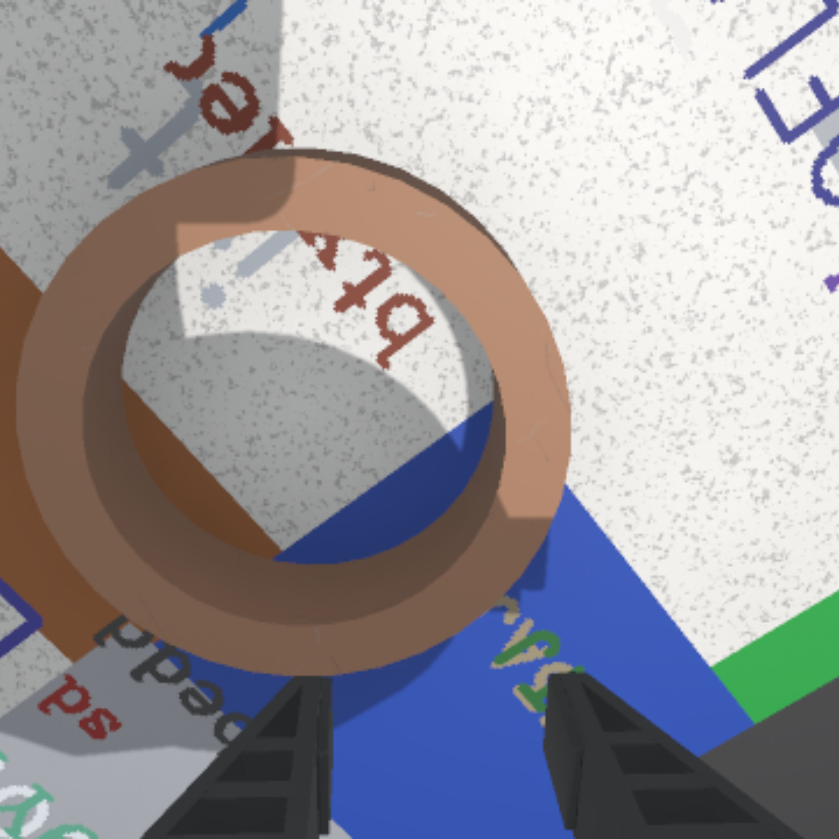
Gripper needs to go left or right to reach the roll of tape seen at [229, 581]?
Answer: left
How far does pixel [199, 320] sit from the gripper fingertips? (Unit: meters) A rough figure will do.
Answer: 0.09
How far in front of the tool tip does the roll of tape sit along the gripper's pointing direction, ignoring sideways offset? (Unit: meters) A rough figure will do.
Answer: 0.06
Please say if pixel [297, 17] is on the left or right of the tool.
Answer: left
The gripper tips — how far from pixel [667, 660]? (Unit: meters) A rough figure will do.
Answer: 0.10
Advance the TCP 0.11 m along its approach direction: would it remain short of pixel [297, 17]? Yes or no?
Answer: no
